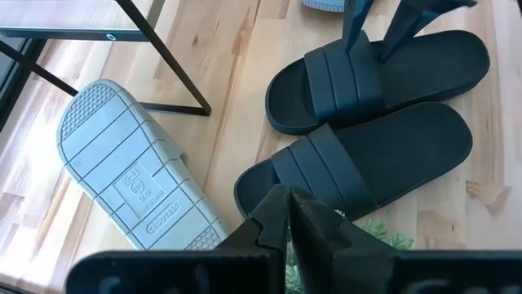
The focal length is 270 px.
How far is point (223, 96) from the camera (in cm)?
34.7
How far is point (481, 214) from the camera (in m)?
0.257
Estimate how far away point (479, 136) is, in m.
0.277
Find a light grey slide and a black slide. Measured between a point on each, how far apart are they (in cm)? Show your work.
Light grey slide: at (120, 153), depth: about 27.3 cm
Black slide: at (339, 88), depth: about 26.2 cm
Gap in the image plane: about 23.3 cm
Depth gap = 27.3 - 26.2 = 1.1 cm
Distance = sqrt(gap in the image plane^2 + depth gap^2) = sqrt(23.3^2 + 1.1^2) = 23.3 cm
